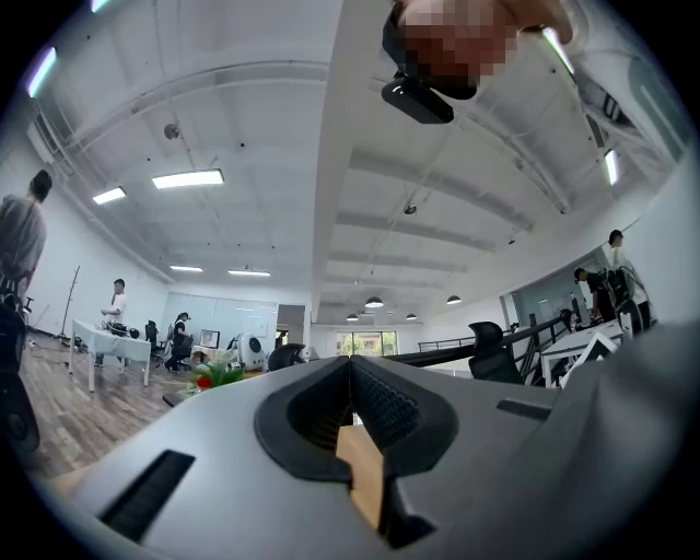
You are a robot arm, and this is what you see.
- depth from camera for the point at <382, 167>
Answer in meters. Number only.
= 2.41
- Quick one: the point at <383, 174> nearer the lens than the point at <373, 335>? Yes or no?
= Yes.
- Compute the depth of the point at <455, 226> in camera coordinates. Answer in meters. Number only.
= 3.82
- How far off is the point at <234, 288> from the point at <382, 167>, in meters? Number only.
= 5.70
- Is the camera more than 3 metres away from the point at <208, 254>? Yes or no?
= Yes.
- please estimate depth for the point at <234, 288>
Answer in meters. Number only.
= 5.08
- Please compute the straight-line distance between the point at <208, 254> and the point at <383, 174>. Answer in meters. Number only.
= 5.71
